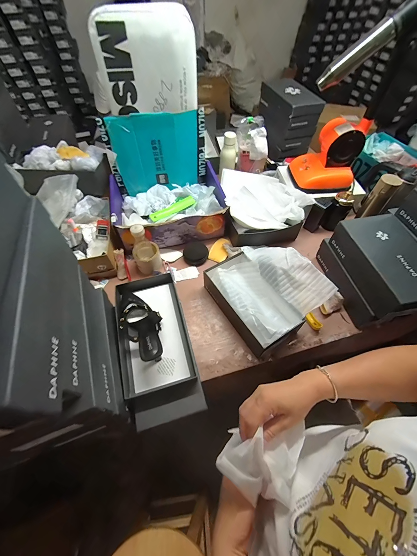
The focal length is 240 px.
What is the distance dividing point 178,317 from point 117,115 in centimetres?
67.2

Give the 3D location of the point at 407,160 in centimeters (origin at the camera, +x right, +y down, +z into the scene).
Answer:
(93.4, -55.2, 111.2)

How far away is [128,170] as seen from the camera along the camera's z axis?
3.001 feet

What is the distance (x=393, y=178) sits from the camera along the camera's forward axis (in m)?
0.767

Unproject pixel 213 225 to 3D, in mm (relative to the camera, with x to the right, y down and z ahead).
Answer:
(18, -192, 866)

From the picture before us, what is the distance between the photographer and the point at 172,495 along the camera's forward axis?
978 millimetres

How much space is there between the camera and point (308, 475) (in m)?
0.326

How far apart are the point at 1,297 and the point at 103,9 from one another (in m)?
0.753

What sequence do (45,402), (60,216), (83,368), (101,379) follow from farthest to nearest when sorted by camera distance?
(60,216) > (101,379) > (83,368) > (45,402)

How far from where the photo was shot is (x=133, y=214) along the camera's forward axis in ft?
2.907

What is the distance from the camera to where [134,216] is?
882mm

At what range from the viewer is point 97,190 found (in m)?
0.877

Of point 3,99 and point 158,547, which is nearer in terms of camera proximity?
point 158,547

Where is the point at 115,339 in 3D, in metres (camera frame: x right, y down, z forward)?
(-0.222, 0.147, 0.566)

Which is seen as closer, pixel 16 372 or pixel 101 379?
pixel 16 372

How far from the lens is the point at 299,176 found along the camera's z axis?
922 mm

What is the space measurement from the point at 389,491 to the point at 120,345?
1.729 ft

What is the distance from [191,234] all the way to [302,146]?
28.62 inches

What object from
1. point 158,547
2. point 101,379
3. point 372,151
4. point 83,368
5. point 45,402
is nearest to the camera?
point 45,402

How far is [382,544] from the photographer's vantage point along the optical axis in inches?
7.53

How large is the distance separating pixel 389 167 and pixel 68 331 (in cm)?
111.2

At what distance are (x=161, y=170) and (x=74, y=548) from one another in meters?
1.510

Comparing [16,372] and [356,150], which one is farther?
[356,150]
